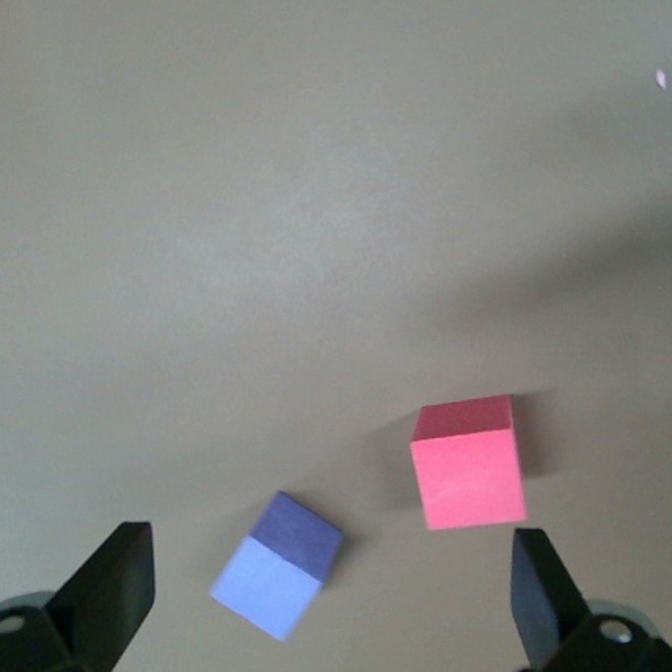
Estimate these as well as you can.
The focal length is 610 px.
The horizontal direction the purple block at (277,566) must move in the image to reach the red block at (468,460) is right.
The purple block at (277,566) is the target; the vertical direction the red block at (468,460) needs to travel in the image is down.
